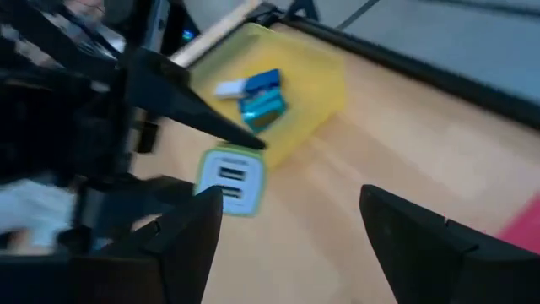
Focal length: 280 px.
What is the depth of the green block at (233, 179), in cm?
15.0
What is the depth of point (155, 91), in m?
0.144
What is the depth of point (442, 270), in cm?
6.4
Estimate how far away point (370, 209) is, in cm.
9.8
